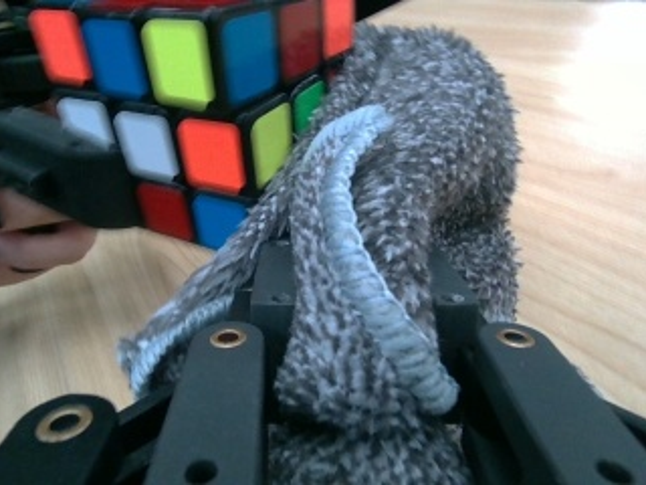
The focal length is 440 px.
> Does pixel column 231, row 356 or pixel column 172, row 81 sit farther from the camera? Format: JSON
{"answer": "pixel column 172, row 81"}
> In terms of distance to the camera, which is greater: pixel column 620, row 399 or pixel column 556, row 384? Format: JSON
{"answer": "pixel column 620, row 399"}
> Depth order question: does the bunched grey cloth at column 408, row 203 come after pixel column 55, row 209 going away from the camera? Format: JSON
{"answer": false}
